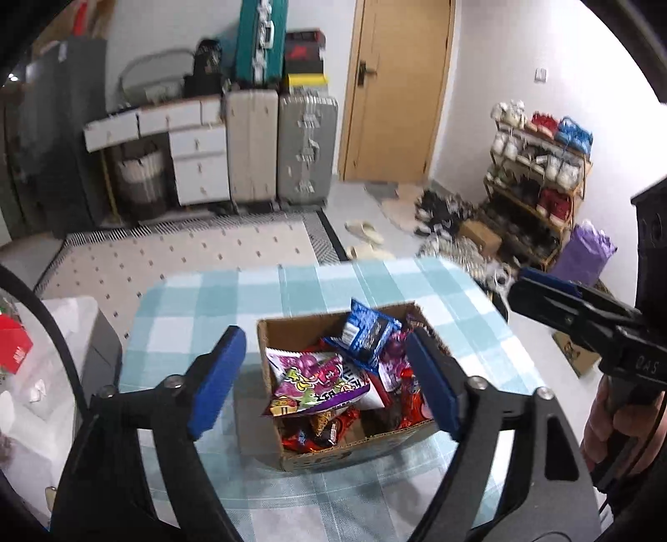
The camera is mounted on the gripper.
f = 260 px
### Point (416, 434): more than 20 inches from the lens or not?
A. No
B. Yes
A.

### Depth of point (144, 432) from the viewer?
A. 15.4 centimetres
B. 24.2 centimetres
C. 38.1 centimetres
B.

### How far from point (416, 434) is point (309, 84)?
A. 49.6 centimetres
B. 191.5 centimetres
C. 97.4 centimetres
B.

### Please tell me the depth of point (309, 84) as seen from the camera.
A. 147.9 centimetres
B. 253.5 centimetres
A.

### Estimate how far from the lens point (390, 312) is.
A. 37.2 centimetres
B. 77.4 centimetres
A.

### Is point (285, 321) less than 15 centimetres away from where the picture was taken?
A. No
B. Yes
A.

